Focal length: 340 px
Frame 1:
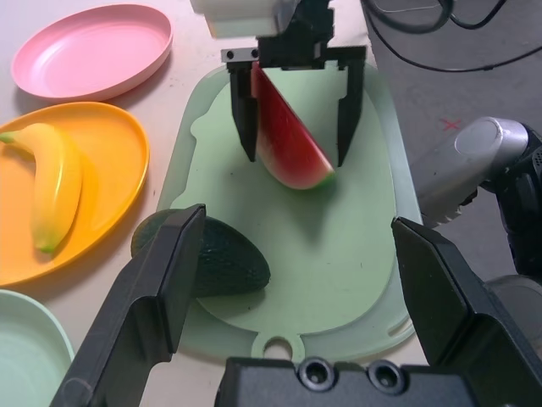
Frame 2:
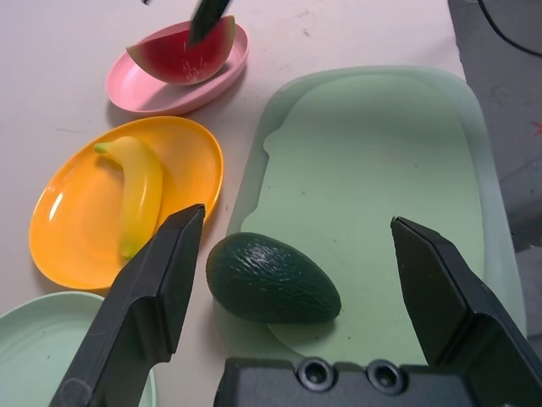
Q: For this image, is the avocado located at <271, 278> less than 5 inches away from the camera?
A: No.
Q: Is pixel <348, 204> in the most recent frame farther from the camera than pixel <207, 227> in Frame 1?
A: Yes.
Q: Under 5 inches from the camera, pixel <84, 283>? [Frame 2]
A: No.
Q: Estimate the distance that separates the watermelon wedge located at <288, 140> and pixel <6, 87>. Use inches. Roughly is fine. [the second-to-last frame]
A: Roughly 16 inches.
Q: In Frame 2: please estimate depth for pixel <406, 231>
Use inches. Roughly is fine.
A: Roughly 5 inches.
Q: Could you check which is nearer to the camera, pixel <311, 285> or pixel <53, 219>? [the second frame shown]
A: Pixel <311, 285>.
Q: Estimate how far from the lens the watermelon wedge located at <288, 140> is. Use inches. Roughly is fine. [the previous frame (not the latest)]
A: Roughly 10 inches.
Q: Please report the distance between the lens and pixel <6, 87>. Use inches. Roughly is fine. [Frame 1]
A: Roughly 17 inches.
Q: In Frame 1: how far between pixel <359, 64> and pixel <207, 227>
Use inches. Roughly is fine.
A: Roughly 6 inches.
